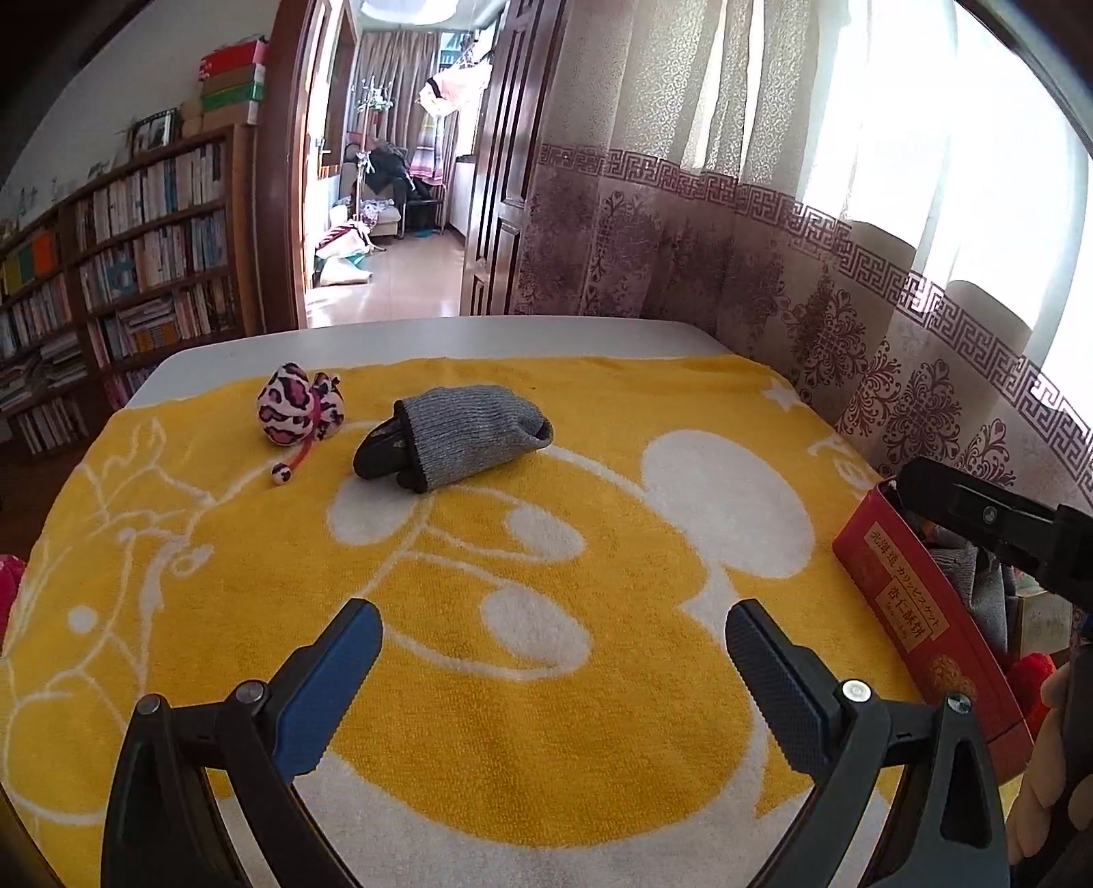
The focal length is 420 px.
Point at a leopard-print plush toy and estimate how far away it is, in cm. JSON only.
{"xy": [301, 411], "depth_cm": 24.2}
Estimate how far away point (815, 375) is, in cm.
49.7
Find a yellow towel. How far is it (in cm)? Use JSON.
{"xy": [552, 710], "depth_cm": 16.0}
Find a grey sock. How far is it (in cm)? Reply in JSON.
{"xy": [468, 429], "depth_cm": 24.0}
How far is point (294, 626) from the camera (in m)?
0.165
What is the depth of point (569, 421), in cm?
33.2
